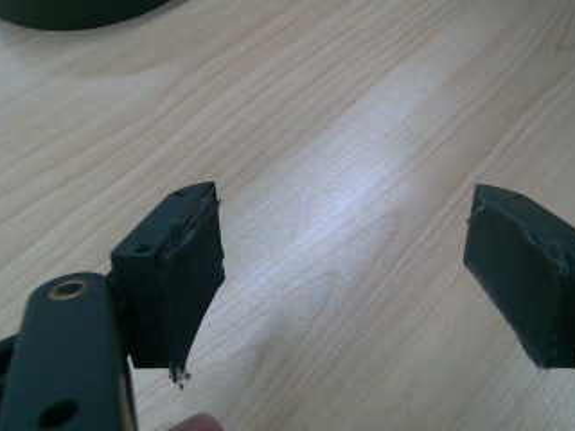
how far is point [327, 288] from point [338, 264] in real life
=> 1.1 centimetres
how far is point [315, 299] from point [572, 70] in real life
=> 18.4 centimetres
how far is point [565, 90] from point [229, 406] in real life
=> 21.7 centimetres
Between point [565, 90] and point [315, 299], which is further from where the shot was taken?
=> Point [565, 90]
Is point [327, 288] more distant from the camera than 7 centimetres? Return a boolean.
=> True
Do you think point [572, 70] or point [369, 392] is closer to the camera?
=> Point [369, 392]
